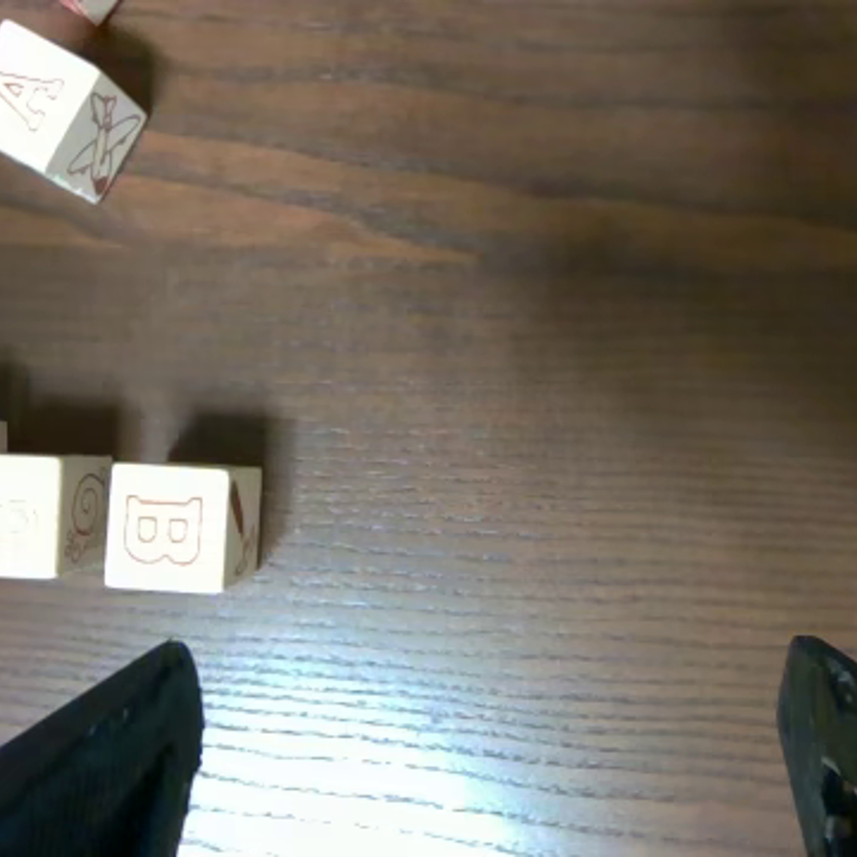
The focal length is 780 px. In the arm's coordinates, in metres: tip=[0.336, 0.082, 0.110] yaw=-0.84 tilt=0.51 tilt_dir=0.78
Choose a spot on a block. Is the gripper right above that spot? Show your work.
Block: at (41, 105)
Spot straight below the gripper: (489, 587)
Error right in the picture ≈ -0.113 m
Error up in the picture ≈ 0.123 m
Picture right, in the arm's axes = (cos(yaw), sin(yaw)) = (cos(-0.84), sin(-0.84)) = (0.667, -0.745)
Picture up, in the arm's axes = (-sin(yaw), cos(yaw)) = (0.745, 0.667)
Move = error right * picture right + error up * picture up = -0.113 * (0.667, -0.745) + 0.123 * (0.745, 0.667) = (0.016, 0.166) m
New position = tip + move = (0.336, 0.082) + (0.016, 0.166) = (0.352, 0.248) m
Distance to move = sqrt(0.016^2 + 0.166^2) = 0.167 m
Lined up (within 0.02 m)? 0.167 >= 0.02, so no
